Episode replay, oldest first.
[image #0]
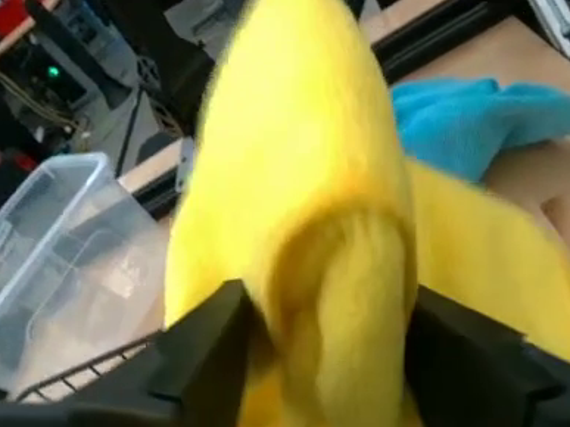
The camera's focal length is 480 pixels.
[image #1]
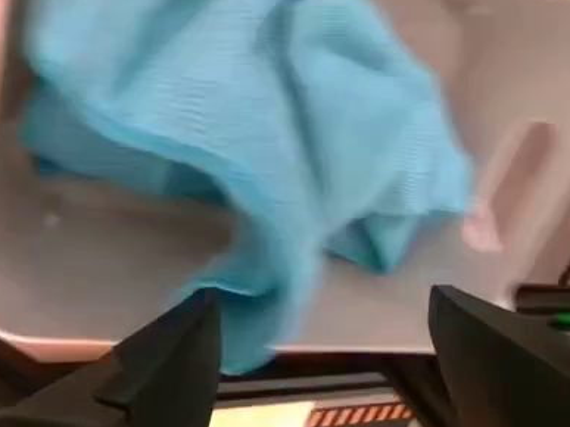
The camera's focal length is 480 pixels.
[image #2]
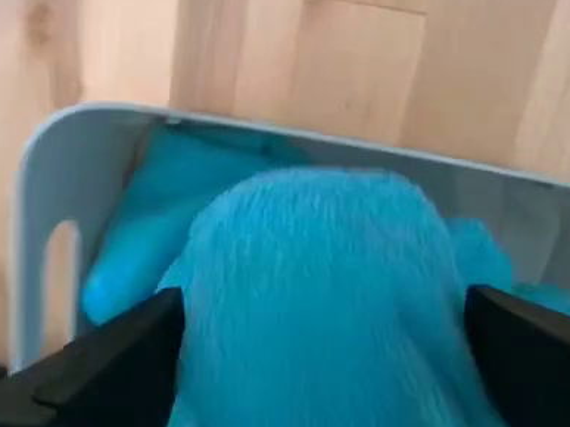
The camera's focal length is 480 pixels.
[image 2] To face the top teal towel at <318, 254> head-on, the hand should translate 2 mm to the left and 17 mm up.
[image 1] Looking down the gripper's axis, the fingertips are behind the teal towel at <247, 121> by 40 mm.
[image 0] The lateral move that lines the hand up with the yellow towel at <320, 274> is 3 mm to the left.
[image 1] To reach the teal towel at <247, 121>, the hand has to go left.
